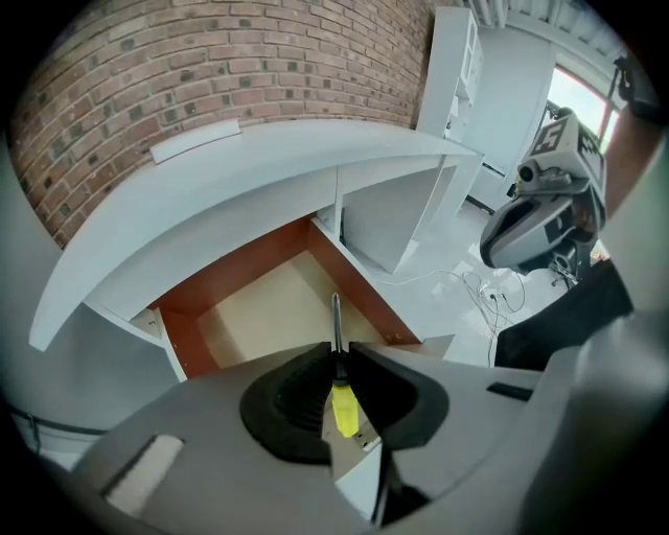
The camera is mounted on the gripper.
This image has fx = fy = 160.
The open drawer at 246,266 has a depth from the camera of 0.246 m.
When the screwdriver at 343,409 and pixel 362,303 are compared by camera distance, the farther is pixel 362,303.
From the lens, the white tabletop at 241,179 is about 0.070 m away.
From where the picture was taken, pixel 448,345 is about 0.158 m away.
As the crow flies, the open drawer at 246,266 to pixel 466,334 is 1.152 m.
